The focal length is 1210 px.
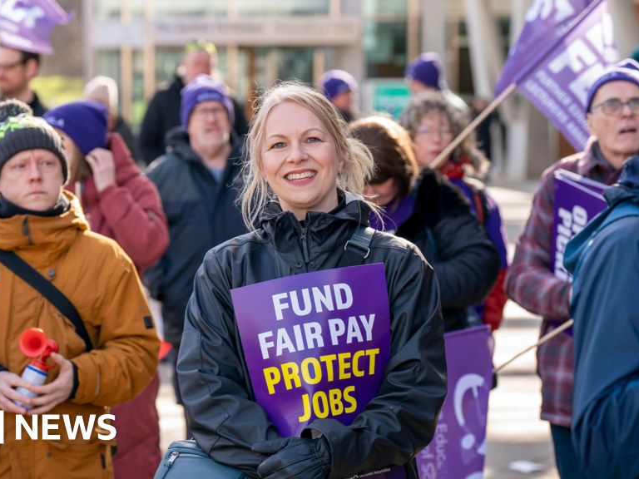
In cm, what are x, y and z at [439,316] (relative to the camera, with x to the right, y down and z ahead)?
(33, 21, 330)

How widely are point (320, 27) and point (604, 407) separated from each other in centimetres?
3412

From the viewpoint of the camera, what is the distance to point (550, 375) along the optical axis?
16.0ft

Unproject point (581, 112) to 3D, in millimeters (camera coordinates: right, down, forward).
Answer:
(1284, -623, 5950)

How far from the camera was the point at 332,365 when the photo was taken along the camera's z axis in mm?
3167

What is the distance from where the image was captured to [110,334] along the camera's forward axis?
425 centimetres

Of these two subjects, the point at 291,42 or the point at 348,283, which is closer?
the point at 348,283

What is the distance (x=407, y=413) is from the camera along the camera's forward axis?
3.10 meters

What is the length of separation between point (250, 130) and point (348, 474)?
1129mm

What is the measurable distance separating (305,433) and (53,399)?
126 cm

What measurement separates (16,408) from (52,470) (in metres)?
0.28

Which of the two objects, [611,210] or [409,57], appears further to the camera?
[409,57]

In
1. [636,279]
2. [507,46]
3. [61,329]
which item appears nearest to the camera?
[636,279]

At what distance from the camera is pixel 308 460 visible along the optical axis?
297 cm

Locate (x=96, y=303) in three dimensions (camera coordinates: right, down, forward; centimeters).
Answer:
(-78, 23, 422)

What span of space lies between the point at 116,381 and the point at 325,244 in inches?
46.9

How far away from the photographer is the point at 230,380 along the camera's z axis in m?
3.18

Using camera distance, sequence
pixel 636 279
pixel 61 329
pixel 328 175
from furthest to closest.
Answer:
pixel 61 329, pixel 328 175, pixel 636 279

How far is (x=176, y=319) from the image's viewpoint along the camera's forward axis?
20.7ft

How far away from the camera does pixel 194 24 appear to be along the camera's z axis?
118 ft

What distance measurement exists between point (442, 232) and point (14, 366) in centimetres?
186

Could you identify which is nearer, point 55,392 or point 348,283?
point 348,283

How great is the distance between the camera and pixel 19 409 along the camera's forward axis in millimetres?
3955
